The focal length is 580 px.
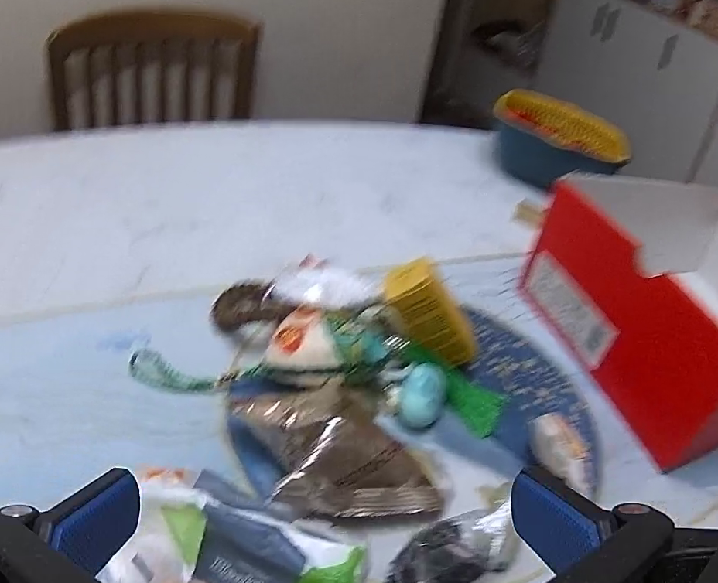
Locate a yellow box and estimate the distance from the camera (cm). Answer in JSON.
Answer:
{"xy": [427, 308], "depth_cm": 36.0}

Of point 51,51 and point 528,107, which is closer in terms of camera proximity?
point 528,107

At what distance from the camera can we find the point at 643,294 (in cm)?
36.3

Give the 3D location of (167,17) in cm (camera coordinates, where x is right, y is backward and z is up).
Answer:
(-38.9, -106.9, 58.1)

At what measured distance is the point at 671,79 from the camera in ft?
6.628

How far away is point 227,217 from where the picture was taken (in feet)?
1.650

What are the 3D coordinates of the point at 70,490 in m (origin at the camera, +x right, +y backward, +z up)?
(-0.153, -0.267, -0.104)

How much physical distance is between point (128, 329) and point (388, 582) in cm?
23.8

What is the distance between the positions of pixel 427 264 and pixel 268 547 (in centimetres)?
21.0

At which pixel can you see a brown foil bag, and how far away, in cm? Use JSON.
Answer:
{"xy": [344, 461], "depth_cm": 27.6}

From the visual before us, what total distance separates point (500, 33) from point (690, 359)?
3.141 metres

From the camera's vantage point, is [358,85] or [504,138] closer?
[504,138]

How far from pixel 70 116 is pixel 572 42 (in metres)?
2.264

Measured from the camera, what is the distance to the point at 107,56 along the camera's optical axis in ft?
3.533

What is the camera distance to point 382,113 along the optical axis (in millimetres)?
1549

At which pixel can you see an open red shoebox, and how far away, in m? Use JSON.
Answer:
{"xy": [681, 315], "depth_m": 0.333}

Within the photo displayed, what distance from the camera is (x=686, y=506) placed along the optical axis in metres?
0.333

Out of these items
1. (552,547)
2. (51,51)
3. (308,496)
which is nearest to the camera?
(552,547)

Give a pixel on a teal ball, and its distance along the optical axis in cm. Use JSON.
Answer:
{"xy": [419, 404], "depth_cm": 33.8}

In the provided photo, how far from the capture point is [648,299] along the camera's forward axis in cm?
35.8

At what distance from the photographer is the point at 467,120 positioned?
3100 millimetres
